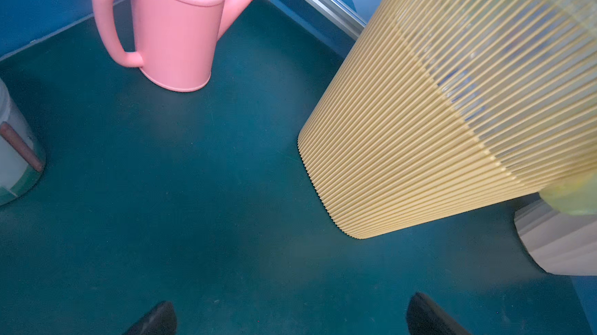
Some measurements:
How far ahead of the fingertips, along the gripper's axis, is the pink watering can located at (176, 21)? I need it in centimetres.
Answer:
Close to 21.8 cm.
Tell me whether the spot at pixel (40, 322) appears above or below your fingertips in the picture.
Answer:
In the picture, the spot at pixel (40, 322) is below the fingertips.
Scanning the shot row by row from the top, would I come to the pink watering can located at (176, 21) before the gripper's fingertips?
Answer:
Yes.
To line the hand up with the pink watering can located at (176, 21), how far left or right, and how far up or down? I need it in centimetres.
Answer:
The offset is 10.9 cm left and 11.4 cm up.
